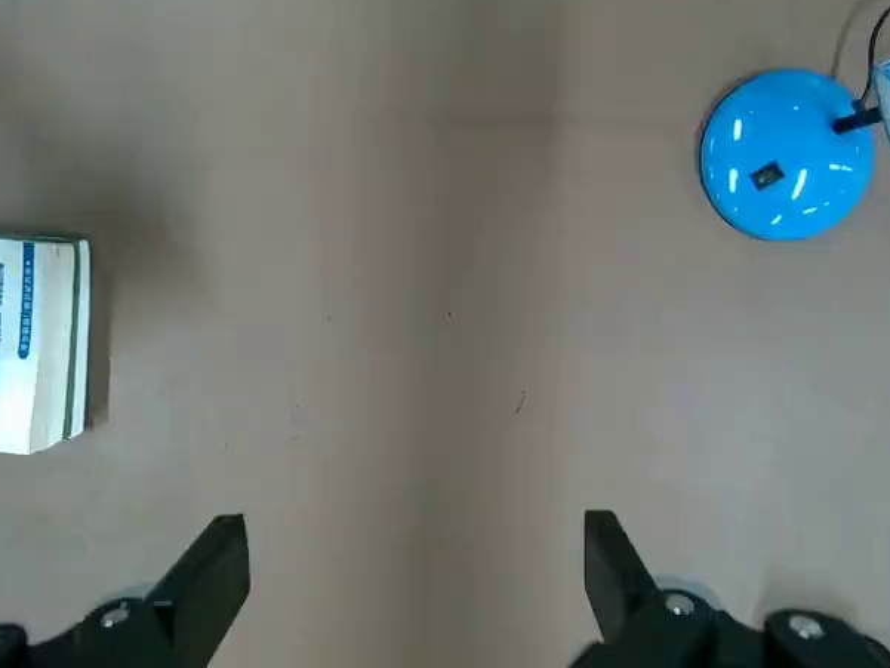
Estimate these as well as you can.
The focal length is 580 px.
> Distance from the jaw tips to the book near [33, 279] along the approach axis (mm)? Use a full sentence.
Only counting the approach direction, the book near [33, 279] is forward of the fingertip plane by 294 mm.
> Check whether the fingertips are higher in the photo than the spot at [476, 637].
Yes.
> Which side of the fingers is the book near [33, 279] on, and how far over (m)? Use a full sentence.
Laterally, the book near [33, 279] lies away from the gripper tips by 0.319 m left.
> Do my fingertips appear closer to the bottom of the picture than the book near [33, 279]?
Yes.
